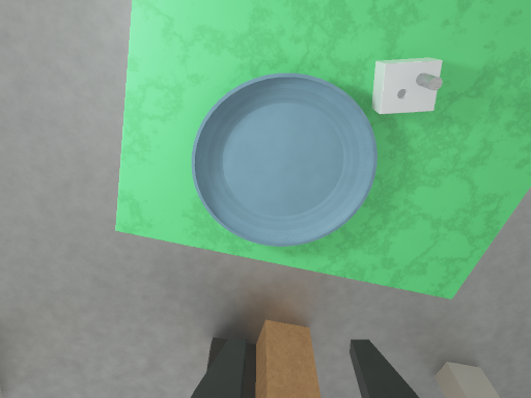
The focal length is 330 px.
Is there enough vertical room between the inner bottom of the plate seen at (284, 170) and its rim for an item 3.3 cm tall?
no
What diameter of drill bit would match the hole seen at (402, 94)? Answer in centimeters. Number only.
1.1
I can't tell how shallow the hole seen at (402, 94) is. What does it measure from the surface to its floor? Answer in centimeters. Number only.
0.6
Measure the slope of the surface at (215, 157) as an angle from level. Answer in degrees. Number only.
23
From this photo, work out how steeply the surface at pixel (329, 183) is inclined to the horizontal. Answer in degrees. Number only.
0
